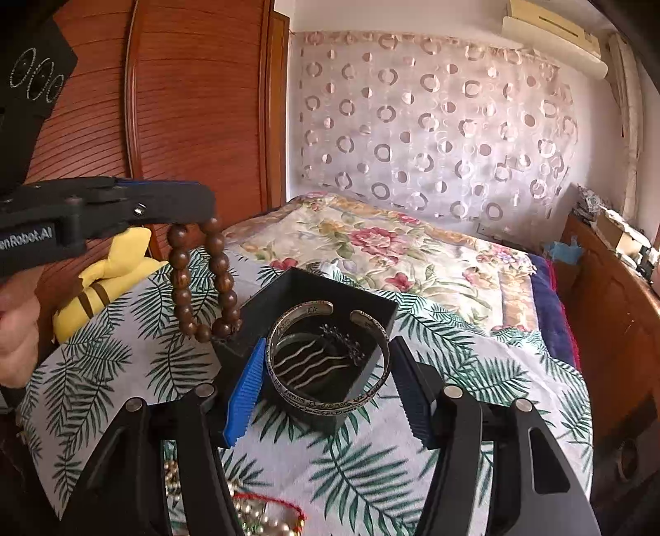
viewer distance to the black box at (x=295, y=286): 284 mm
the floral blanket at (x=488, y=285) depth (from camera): 845 mm
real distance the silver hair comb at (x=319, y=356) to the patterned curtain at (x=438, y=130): 1896 mm
